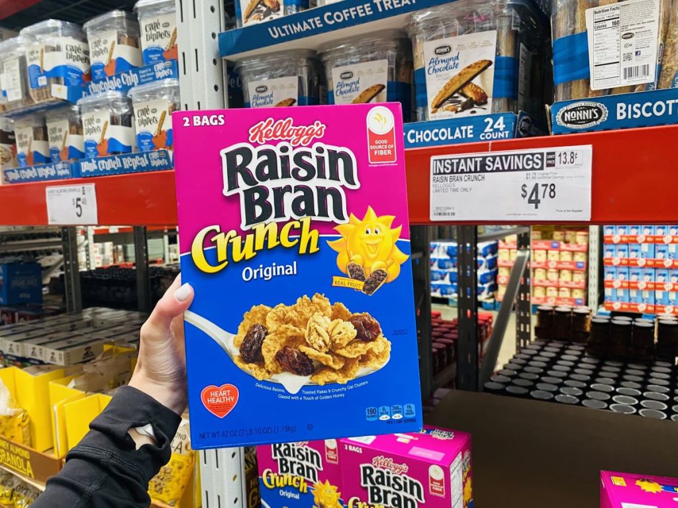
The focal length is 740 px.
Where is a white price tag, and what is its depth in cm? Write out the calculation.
Position in the image: (513, 186)
Edges: (430, 190), (590, 181)
Apparent span = √((590 − 430)² + (190 − 181)²) = 160 px
True span ≈ 21.0 cm
Distance from the camera = focal length × true span / apparent span = 740 × 21.0 / 160 = 97.1 cm
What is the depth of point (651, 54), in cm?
93.4
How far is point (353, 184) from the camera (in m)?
0.953
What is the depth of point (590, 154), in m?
0.920
